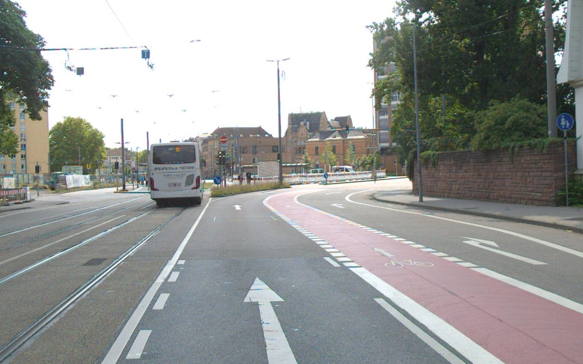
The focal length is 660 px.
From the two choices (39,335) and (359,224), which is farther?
(359,224)

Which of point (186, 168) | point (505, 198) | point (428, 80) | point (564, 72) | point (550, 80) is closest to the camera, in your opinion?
point (564, 72)

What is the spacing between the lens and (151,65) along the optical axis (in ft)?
76.8

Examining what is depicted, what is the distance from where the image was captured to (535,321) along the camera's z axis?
6.64 meters

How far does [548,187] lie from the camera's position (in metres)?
24.8

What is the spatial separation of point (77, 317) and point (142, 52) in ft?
57.4

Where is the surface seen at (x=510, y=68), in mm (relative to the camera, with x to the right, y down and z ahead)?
(11714, -5789, 35264)

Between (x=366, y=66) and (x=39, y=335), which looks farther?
(x=366, y=66)

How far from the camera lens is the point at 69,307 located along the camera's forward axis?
776 centimetres

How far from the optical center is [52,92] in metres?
34.5

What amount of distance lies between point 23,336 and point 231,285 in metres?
3.11

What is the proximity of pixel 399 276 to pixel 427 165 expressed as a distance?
30.5m

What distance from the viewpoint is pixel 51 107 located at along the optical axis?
36.9 meters

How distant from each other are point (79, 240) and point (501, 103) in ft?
66.8

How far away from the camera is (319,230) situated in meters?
17.9

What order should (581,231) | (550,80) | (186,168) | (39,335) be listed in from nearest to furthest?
(39,335) < (581,231) < (550,80) < (186,168)

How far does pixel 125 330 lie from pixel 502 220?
15.7m

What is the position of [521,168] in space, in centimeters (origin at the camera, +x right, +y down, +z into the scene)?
(939, -53, 2699)

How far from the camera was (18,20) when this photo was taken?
34.1m

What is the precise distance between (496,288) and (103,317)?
16.1 ft

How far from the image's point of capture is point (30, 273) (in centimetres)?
1111

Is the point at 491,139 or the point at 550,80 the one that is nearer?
the point at 550,80

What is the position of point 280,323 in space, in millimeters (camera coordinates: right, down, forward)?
(-117, 1405, 6848)
